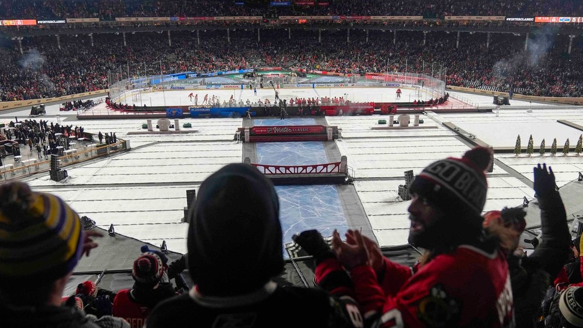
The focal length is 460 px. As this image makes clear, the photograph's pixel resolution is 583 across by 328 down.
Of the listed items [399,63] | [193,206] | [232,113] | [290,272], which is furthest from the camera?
[399,63]

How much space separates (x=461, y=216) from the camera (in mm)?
2414

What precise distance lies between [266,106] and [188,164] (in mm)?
15442

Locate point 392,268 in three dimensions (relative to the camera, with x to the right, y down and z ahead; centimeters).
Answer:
(65, 67, 299)

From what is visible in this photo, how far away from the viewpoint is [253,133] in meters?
30.1

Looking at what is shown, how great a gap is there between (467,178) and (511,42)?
6724 cm

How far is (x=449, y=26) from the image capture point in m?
64.7

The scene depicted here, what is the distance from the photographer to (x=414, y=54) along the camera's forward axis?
68.1 metres

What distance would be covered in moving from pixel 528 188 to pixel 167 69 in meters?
54.6

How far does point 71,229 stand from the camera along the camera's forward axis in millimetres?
2053

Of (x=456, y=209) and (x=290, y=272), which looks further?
(x=290, y=272)

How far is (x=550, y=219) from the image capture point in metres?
3.41

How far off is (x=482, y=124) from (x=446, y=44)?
36.1 m

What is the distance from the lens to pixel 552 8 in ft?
189

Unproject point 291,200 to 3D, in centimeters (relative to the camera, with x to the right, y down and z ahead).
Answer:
(1, 155, 1978)

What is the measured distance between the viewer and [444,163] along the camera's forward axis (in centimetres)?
253

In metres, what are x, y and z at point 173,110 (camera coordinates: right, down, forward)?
(-10.03, -4.51, 39.57)

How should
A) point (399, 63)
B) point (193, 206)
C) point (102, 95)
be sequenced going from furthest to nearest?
point (399, 63), point (102, 95), point (193, 206)

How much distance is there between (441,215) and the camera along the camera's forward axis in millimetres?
2449

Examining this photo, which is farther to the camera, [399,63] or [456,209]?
[399,63]

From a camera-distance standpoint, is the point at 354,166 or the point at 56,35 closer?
the point at 354,166

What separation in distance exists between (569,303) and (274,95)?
151 feet

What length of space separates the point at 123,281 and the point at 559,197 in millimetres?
7378
